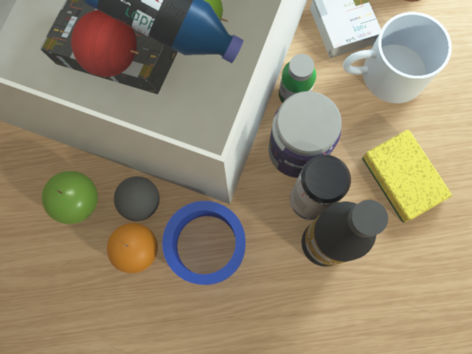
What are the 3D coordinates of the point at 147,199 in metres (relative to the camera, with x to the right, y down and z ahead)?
(-0.108, 0.027, 0.598)

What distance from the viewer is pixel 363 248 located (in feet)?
1.555

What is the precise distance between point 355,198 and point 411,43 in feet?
0.755

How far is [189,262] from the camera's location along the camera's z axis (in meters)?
0.630

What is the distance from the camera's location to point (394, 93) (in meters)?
0.645

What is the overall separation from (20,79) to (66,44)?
0.096 m

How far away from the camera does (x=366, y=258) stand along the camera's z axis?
628mm

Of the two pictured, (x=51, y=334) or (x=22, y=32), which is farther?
(x=22, y=32)

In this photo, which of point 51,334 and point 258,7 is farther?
point 258,7

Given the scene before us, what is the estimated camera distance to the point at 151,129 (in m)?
0.667

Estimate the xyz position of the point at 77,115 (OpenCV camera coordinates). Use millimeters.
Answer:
(-150, -58, 466)

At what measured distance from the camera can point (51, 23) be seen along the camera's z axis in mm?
705

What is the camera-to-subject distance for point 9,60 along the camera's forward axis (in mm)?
693

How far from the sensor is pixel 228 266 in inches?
22.87

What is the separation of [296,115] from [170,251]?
217 mm

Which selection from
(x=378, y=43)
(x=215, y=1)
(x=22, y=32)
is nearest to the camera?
(x=378, y=43)

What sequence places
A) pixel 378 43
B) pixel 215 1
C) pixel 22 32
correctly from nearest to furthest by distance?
pixel 378 43 < pixel 215 1 < pixel 22 32

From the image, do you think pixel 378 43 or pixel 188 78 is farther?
pixel 188 78

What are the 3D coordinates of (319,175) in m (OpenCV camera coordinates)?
(0.088, -0.001, 0.516)

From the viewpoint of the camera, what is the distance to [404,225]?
637 millimetres

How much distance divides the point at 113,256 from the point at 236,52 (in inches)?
10.95

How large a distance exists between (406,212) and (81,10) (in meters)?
0.499

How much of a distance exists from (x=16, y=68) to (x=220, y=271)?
407 millimetres
